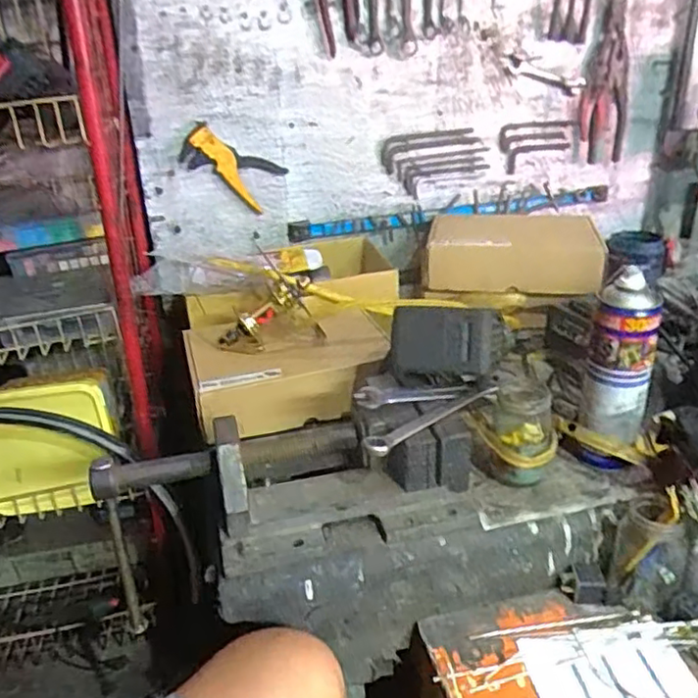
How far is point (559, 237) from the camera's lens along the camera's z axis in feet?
3.46

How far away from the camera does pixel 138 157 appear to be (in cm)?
106.7

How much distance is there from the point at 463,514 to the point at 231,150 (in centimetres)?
71.0

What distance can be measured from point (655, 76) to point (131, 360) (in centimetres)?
107.6

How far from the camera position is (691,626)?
598 millimetres

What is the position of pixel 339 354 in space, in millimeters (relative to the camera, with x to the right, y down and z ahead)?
(-12, 7, 873)

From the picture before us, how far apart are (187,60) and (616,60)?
0.74 m

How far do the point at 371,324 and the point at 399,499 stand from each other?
0.33 meters

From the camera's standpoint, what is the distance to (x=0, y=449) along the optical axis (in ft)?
3.13

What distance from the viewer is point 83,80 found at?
75.3 cm

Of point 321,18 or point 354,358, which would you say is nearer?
point 354,358

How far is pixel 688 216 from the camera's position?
4.581ft

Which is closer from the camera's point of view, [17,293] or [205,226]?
[17,293]

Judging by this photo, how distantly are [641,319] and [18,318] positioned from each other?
2.601ft

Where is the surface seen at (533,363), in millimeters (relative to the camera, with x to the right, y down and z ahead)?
(276, 21, 974)

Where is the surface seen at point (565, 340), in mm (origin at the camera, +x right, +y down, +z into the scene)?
(315, -12, 949)

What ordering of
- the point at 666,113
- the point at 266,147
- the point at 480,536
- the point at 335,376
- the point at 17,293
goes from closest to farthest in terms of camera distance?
1. the point at 480,536
2. the point at 335,376
3. the point at 17,293
4. the point at 266,147
5. the point at 666,113

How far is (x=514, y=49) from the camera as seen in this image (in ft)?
3.71

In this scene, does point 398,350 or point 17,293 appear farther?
point 17,293

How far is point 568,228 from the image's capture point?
1053mm

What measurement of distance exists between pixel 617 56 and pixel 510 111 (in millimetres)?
204

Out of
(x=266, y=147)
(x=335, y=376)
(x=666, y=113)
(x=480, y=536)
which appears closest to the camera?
(x=480, y=536)

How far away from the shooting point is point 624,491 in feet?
2.30
